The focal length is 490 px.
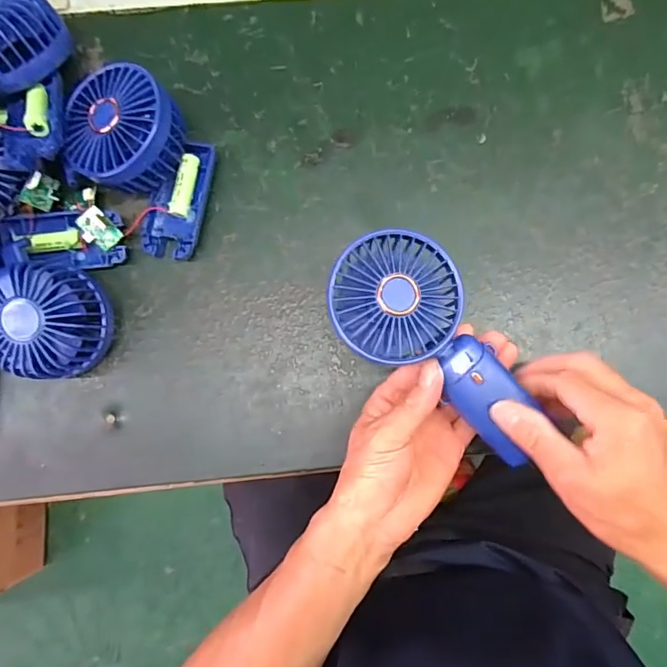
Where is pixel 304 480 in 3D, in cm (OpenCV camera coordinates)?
(-2.7, 15.1, 49.0)

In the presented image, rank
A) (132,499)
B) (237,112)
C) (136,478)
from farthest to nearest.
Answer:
(132,499) > (237,112) > (136,478)

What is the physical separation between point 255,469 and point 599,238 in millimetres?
339

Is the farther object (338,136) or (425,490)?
(338,136)

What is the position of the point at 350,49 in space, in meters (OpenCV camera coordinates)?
(0.017, -0.238, 0.426)

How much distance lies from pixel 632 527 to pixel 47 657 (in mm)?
1251

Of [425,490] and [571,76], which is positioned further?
[571,76]

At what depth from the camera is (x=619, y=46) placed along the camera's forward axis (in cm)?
41.1

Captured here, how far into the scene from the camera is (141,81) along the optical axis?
378 millimetres

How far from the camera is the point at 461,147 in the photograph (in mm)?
411

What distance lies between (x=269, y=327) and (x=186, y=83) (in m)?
0.219

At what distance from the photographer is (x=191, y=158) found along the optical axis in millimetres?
409

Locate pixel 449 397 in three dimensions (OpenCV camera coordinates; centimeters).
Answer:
(7.8, 4.3, 31.5)

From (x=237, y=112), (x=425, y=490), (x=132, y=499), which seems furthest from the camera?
(x=132, y=499)

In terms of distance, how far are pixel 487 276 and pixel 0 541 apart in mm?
1048

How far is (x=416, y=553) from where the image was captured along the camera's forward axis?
0.443m

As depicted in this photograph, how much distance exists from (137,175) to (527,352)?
32.9 cm

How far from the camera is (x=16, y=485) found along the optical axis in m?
0.381

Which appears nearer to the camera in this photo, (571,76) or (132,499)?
(571,76)

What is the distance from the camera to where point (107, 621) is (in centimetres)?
107.1

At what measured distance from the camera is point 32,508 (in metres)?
1.063

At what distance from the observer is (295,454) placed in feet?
1.263

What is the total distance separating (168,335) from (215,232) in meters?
0.092
